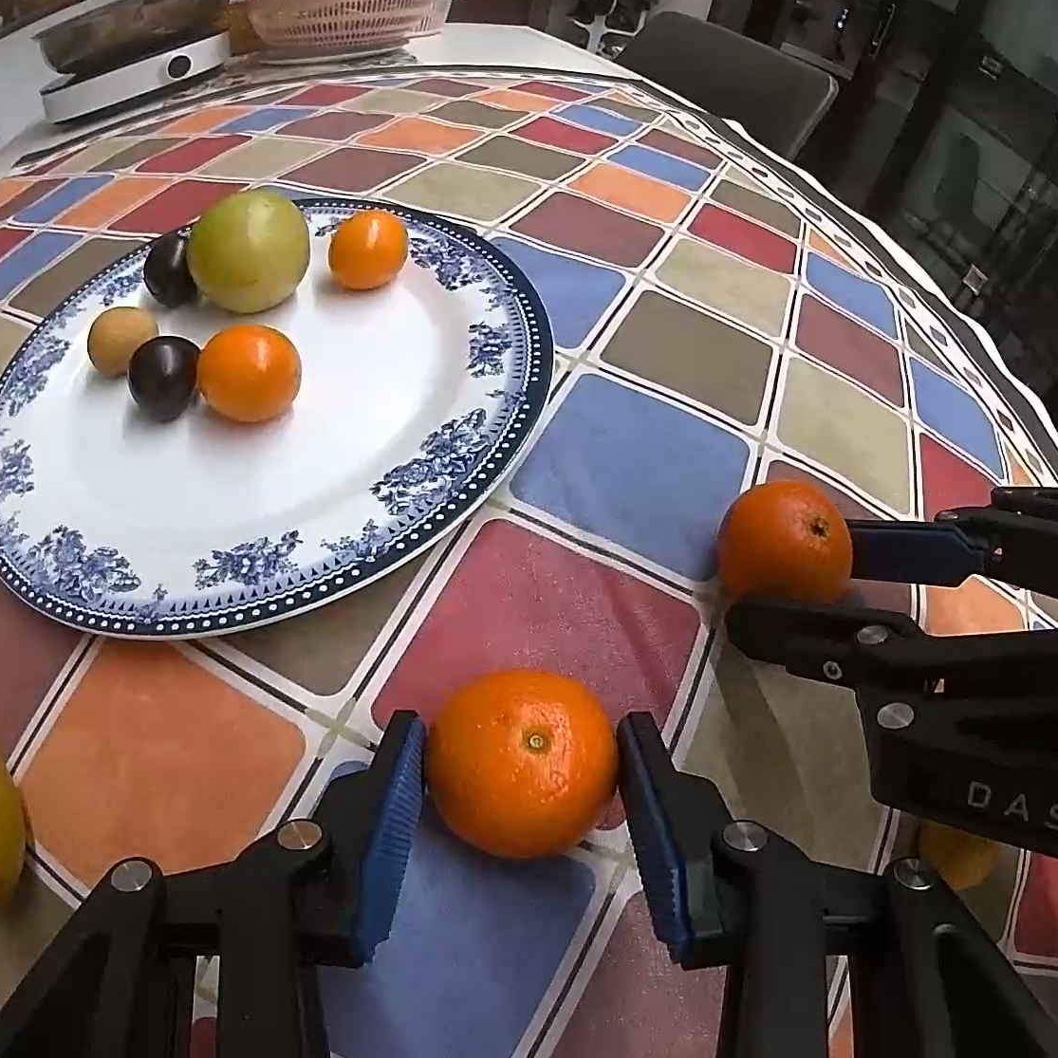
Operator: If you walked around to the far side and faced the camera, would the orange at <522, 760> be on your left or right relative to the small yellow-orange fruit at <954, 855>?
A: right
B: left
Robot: A
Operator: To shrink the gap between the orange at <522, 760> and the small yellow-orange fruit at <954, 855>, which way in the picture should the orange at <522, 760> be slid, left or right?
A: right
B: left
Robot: A
